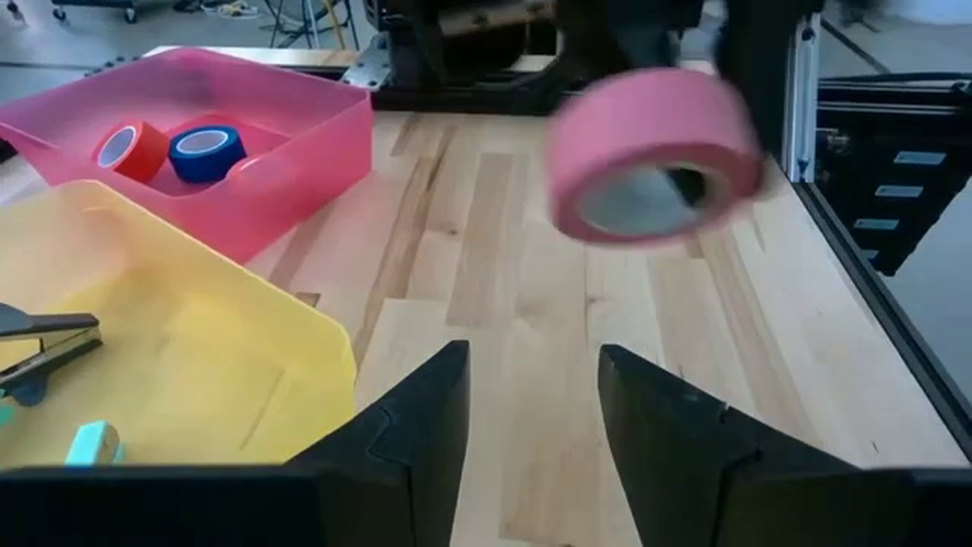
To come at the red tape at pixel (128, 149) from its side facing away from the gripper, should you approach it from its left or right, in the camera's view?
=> left
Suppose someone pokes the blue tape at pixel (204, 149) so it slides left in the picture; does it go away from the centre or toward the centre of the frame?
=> away from the centre
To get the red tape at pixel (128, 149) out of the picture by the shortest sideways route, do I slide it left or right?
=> left
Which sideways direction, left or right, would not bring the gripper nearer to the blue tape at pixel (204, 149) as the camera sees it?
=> right
